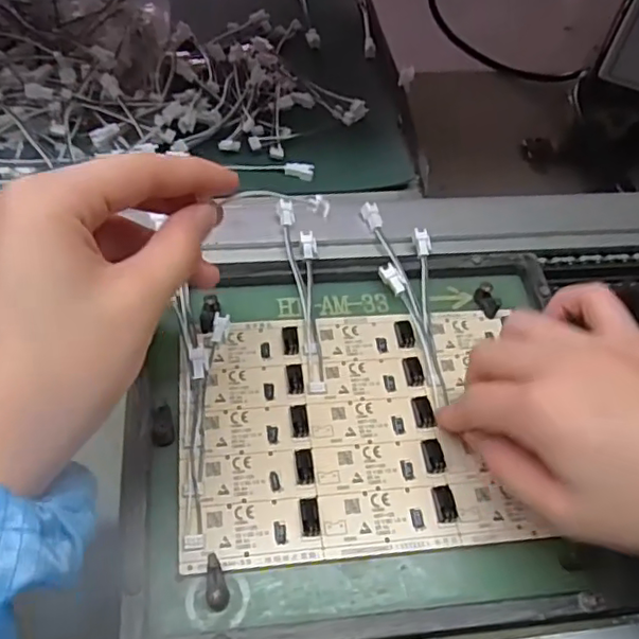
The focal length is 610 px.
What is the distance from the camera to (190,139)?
1.340 ft

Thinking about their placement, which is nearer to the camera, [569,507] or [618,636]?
[569,507]

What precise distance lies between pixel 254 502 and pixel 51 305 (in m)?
0.153

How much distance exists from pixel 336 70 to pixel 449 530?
359 millimetres

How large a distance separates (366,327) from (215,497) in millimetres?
126

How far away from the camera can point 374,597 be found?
0.903 feet

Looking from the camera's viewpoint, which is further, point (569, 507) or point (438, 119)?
point (438, 119)

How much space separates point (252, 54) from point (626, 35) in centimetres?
31.4

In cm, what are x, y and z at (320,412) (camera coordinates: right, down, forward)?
(0.1, 4.9, 32.1)

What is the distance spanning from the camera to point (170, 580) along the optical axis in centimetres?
27.0

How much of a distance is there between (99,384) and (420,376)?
7.50 inches

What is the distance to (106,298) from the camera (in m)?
0.193

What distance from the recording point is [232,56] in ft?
1.528

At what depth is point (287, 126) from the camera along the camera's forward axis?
435mm

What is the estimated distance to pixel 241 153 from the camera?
0.416 metres

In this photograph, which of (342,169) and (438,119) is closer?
(342,169)

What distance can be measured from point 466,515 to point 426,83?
55.8 cm

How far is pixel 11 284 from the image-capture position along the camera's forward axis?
0.587 feet

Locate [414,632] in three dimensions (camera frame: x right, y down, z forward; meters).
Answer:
(0.040, 0.131, 0.259)

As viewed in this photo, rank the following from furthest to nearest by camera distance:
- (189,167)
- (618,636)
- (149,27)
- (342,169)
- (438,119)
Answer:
(438,119) → (149,27) → (342,169) → (618,636) → (189,167)

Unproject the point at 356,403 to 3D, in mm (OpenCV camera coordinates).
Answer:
(20, 44, 327)

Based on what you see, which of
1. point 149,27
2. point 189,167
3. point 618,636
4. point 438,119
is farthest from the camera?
point 438,119

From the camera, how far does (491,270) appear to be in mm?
379
